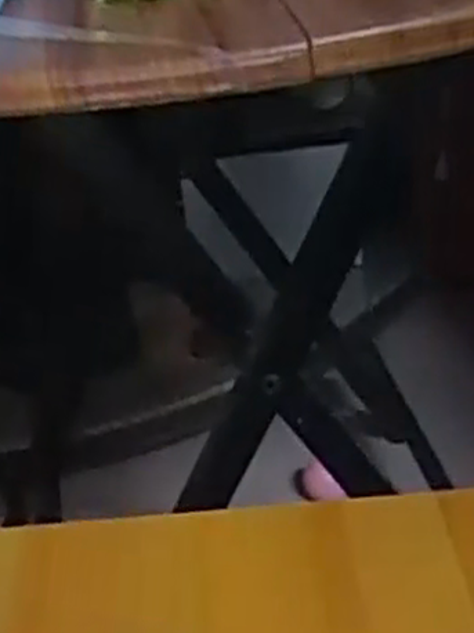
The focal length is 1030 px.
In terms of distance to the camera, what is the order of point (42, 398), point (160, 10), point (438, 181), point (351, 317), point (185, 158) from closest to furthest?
point (160, 10), point (438, 181), point (185, 158), point (42, 398), point (351, 317)

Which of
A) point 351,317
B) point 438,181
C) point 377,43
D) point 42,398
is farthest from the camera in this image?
point 351,317

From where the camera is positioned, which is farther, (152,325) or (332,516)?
(152,325)

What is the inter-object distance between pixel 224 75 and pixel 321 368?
92.2 centimetres

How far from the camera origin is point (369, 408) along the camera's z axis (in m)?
1.31

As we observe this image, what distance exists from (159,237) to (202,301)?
13.7 centimetres

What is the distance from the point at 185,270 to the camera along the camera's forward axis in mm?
1204

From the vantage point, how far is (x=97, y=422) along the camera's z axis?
128.6 centimetres

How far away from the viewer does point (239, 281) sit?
47.81 inches

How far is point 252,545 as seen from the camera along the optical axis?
0.48m

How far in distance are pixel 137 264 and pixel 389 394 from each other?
1.168 ft

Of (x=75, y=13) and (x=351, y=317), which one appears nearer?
(x=75, y=13)

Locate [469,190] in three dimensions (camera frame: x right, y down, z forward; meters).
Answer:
(0.178, -0.097, 0.815)

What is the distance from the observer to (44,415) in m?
1.27

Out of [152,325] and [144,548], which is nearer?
[144,548]

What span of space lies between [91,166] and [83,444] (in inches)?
16.06

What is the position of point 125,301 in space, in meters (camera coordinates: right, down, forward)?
(-0.137, -0.018, 1.248)

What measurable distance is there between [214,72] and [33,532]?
22.9cm

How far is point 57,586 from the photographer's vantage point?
465 millimetres

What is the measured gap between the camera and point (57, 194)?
1.09 m

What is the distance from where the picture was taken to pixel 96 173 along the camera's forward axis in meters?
1.04

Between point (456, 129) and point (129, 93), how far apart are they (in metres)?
0.33

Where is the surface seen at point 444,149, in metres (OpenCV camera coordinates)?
(0.138, -0.112, 0.711)
